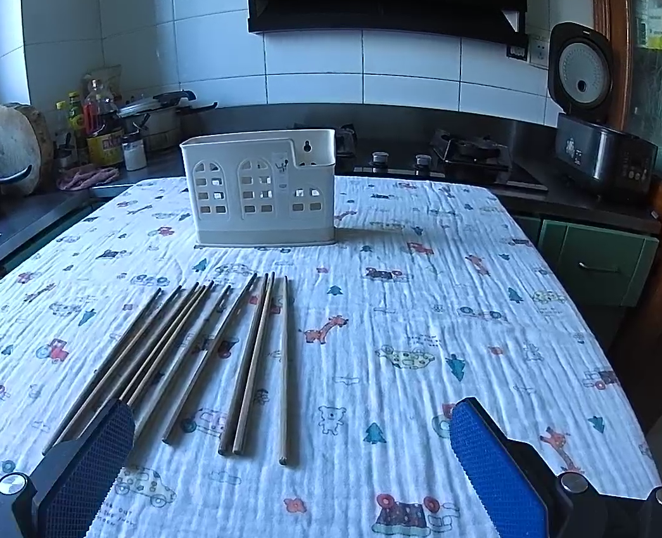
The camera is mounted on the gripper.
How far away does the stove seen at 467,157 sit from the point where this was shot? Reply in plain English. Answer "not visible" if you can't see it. It's roughly 0.998 meters from the lens.
